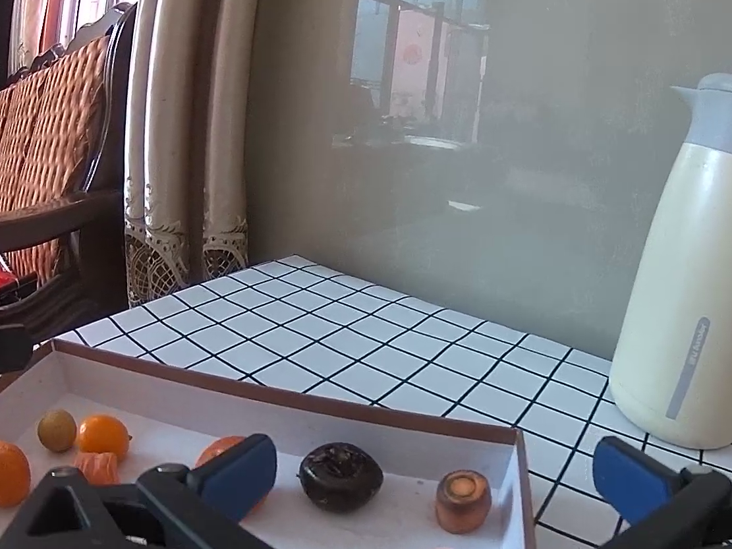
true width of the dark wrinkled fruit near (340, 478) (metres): 0.041
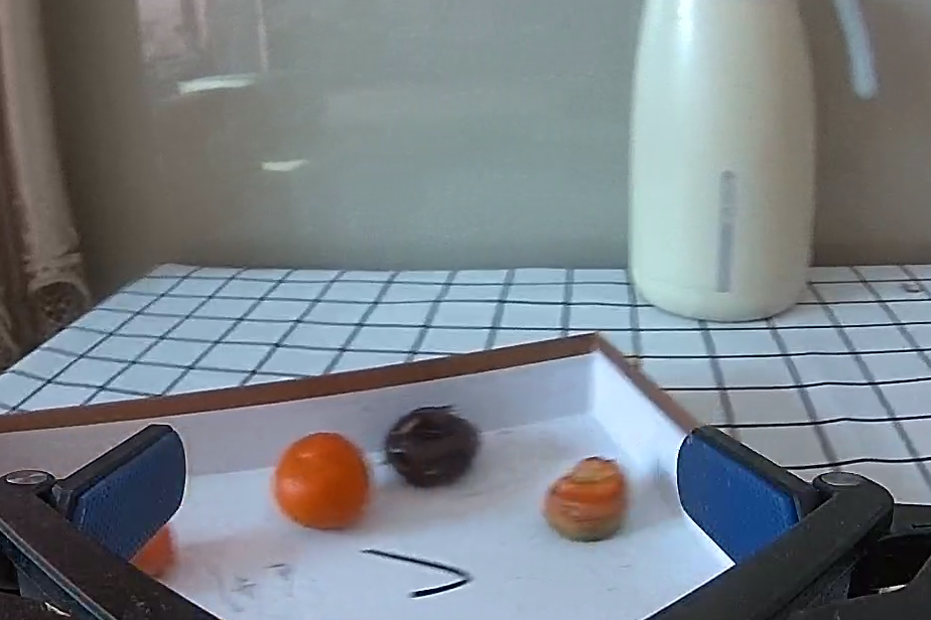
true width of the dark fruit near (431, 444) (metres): 0.039
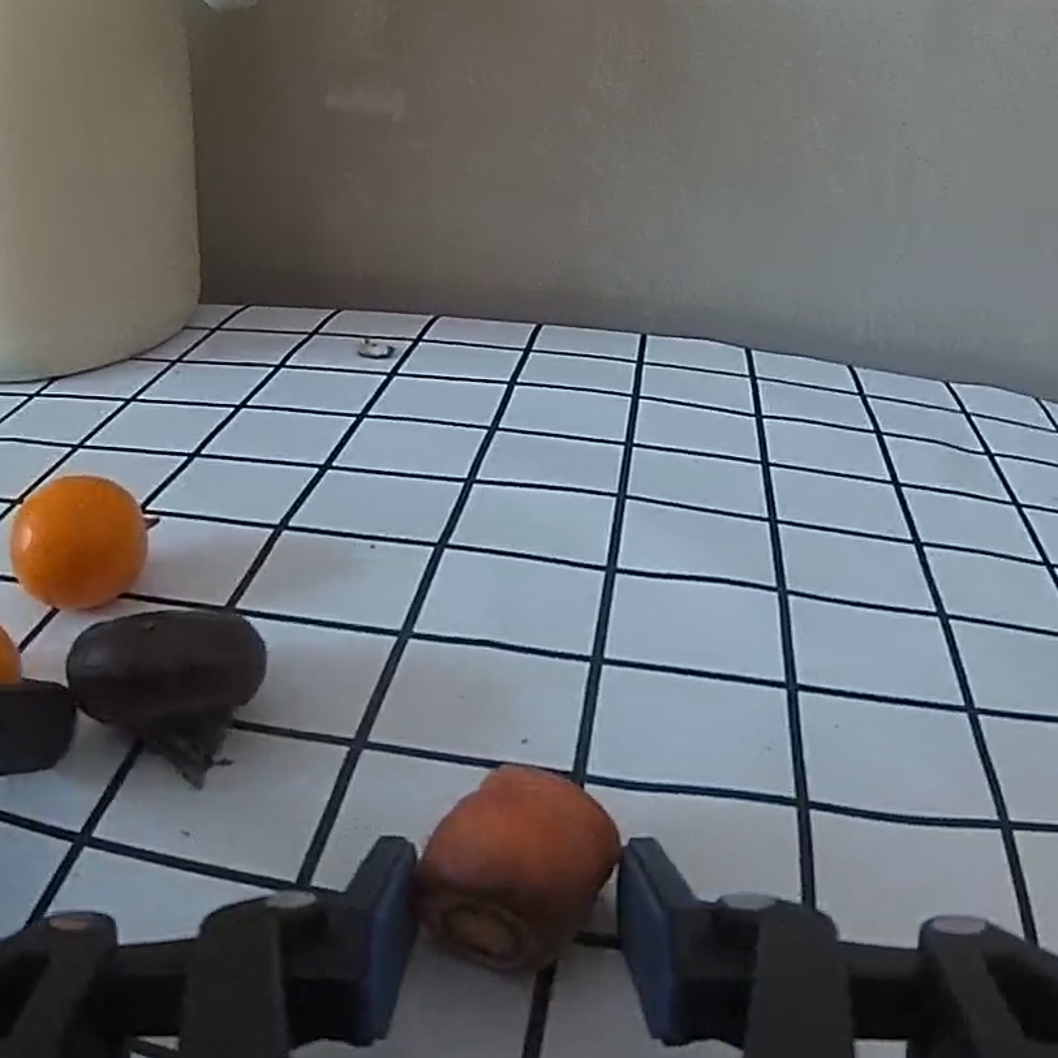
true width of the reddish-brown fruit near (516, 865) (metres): 0.025
